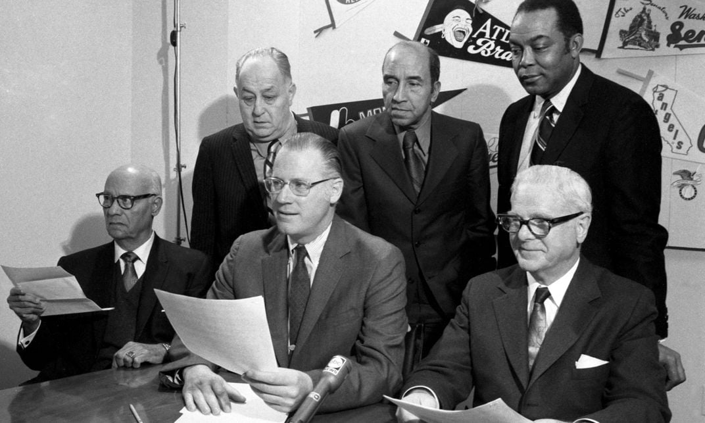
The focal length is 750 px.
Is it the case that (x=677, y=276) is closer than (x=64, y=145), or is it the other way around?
(x=677, y=276)

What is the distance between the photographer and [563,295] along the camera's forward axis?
7.43 feet

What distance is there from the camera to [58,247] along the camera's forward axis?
4.50 metres

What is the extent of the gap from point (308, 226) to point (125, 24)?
3012 millimetres

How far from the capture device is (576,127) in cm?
276

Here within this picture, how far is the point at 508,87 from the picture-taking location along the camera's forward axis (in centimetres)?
382

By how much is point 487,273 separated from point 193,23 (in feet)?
9.89

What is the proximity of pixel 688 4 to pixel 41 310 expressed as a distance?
10.3 feet

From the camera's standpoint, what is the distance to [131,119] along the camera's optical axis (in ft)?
16.3

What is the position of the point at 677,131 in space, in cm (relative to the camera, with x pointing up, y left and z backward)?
(37, -151, -351)

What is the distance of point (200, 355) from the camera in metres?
2.10

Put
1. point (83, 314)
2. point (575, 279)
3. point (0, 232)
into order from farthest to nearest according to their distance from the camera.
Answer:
point (0, 232) > point (83, 314) > point (575, 279)

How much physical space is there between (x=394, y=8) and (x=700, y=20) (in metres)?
1.52

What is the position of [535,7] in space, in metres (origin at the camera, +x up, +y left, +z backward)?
(0.75, -0.67, -2.78)

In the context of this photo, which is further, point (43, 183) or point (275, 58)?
point (43, 183)

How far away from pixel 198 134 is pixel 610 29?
98.7 inches

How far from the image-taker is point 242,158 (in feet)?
11.0

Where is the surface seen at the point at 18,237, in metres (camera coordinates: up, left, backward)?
(-0.14, 1.88, -4.25)

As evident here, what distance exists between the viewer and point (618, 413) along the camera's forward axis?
6.46 feet

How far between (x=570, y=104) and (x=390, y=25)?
5.12 feet

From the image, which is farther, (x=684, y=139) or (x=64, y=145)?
(x=64, y=145)

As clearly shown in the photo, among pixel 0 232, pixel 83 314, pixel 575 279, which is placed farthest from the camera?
pixel 0 232

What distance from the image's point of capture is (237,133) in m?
3.42
